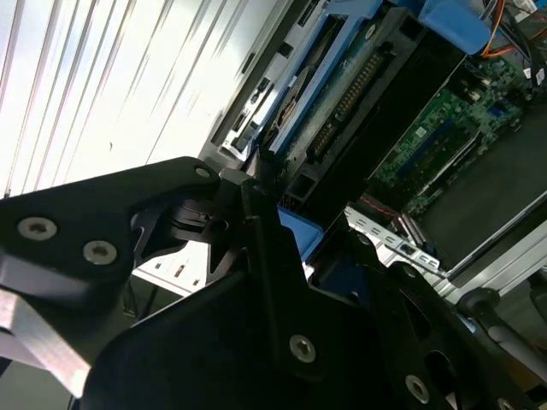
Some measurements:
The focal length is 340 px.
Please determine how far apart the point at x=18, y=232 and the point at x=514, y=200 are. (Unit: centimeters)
47.4 cm

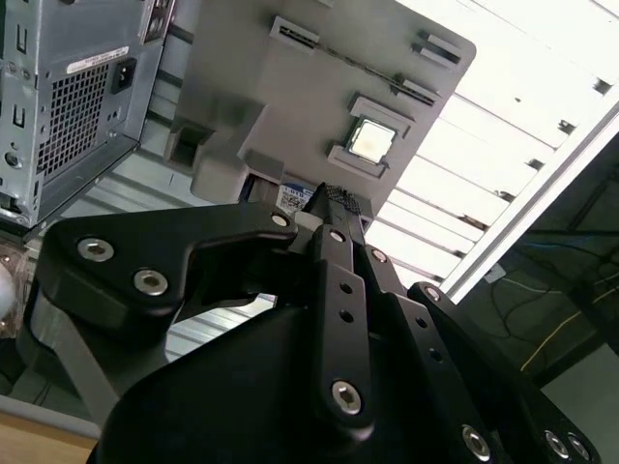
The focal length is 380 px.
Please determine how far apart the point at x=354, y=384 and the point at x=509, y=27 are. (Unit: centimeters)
34.3 cm

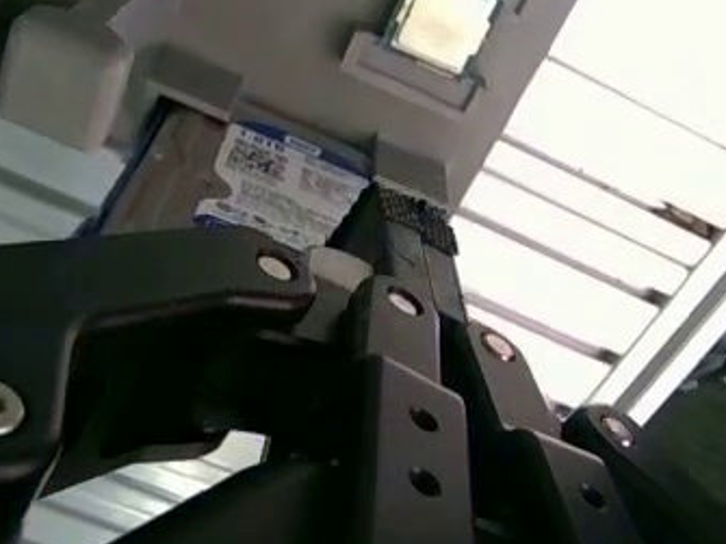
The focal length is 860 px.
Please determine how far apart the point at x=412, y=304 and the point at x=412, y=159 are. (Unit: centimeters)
24.1 cm

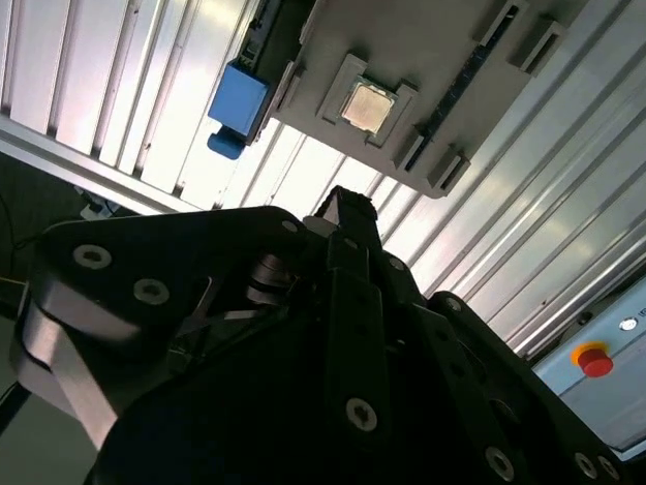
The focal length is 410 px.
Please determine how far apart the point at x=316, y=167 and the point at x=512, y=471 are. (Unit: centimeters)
32.6 cm

